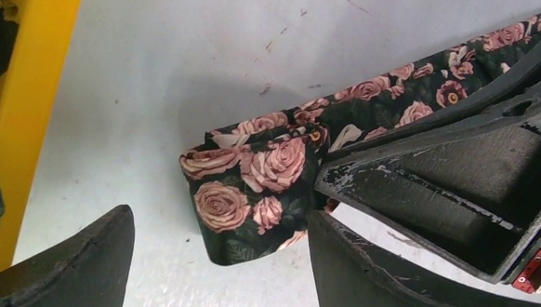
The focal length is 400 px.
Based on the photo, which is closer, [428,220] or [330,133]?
[428,220]

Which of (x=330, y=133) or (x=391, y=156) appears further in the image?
(x=330, y=133)

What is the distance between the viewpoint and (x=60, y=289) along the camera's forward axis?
7.9 cm

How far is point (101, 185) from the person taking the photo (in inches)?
6.41

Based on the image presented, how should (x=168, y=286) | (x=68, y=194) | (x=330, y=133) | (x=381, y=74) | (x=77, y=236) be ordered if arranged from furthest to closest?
1. (x=381, y=74)
2. (x=330, y=133)
3. (x=168, y=286)
4. (x=68, y=194)
5. (x=77, y=236)

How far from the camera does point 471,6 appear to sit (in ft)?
0.91

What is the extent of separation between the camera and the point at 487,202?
0.17 m

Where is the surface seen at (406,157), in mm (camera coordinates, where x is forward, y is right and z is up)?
(168, 54, -2)

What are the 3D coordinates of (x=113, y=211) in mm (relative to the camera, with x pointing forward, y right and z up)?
(133, -55, -20)

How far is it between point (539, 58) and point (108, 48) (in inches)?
6.83

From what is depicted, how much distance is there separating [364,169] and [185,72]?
0.09 meters

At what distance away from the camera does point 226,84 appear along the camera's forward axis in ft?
0.62

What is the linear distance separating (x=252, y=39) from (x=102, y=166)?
0.09m

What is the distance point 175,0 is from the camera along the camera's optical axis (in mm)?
173

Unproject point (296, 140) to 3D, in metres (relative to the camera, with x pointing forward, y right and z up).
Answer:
(0.166, 0.010, 0.005)

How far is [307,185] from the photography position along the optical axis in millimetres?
173

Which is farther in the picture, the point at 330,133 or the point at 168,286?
the point at 330,133

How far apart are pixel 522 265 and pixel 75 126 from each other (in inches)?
7.12

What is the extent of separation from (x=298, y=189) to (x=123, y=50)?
0.308 ft

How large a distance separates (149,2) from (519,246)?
0.570 ft

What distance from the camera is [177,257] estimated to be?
0.18 metres

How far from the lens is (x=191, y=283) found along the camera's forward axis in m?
0.19

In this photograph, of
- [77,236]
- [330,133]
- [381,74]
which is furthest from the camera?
[381,74]
